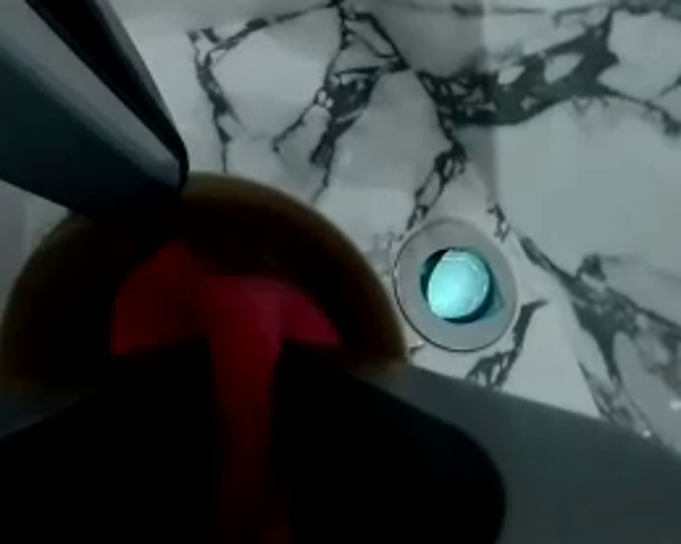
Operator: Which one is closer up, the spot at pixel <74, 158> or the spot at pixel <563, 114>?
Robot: The spot at pixel <74, 158>.
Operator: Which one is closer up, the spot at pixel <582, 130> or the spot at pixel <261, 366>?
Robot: The spot at pixel <261, 366>.
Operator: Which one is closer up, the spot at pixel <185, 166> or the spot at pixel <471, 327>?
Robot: The spot at pixel <185, 166>.
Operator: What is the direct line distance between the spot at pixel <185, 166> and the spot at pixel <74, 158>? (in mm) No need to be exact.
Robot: Approx. 35 millimetres.
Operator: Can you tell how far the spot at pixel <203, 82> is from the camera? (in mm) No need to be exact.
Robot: Approx. 198 millimetres.
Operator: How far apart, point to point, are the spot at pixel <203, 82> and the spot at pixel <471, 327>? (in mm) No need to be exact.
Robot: Approx. 188 millimetres.
